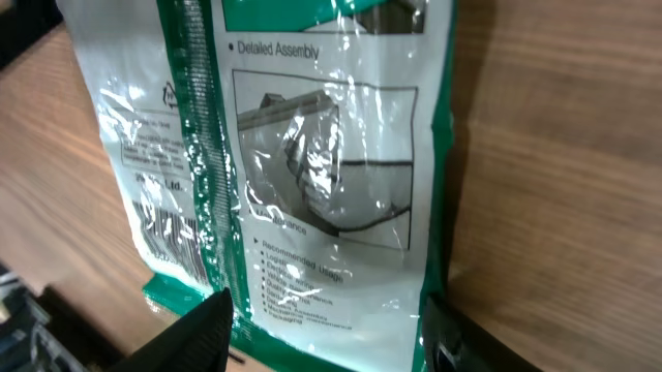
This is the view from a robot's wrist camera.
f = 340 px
**I want to know how far pixel <114, 329> is from the camera. Measure in meters.**
~0.282 m

**depth from camera for pixel <399, 37>
Measure in meters.**
~0.068 m

**Does pixel <49, 230> lie beyond 0.1 m of the camera?**
yes

**From where this photo was taken, how far away is pixel <149, 113>? Measure in meters.**
~0.118 m

**What depth does the camera see pixel <222, 271> at? Measure in meters.**
~0.128 m

**Depth reading at pixel <431, 211>? Measure in meters.**
~0.081 m

